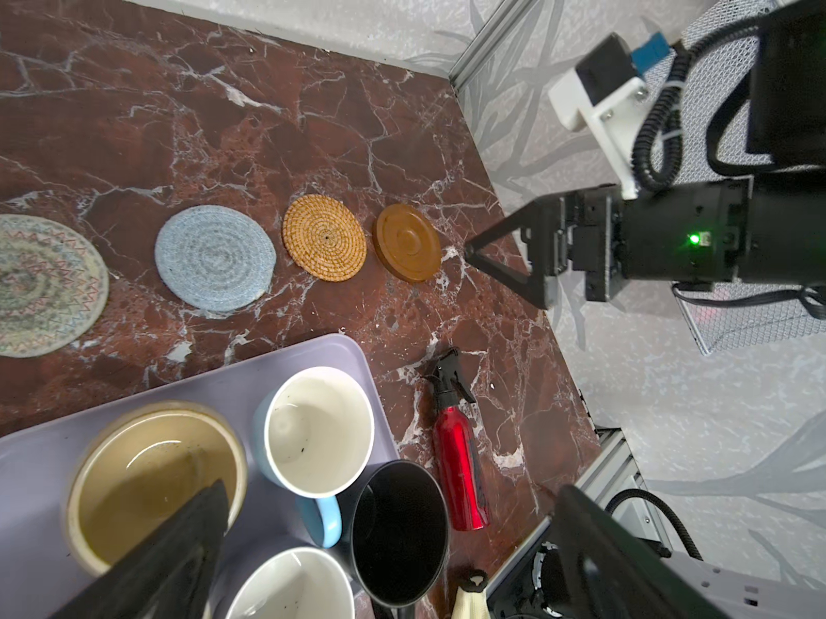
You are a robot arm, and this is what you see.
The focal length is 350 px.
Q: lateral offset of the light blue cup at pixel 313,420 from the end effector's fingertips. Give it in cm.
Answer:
Maybe 7.0 cm to the left.
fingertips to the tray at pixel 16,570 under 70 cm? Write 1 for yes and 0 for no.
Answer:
1
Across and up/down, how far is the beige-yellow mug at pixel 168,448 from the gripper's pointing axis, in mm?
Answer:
The gripper should go 174 mm to the left and 130 mm down.
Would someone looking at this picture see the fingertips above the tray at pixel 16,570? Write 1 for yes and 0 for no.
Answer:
1.
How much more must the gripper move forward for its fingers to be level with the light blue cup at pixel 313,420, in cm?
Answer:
That'd be 19.5 cm.
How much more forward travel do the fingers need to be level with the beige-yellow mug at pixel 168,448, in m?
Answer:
About 0.143 m along the axis.
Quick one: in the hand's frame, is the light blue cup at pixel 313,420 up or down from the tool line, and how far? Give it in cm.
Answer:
The TCP, moving up or down in the gripper frame to center on the light blue cup at pixel 313,420, needs to go 15.4 cm down.
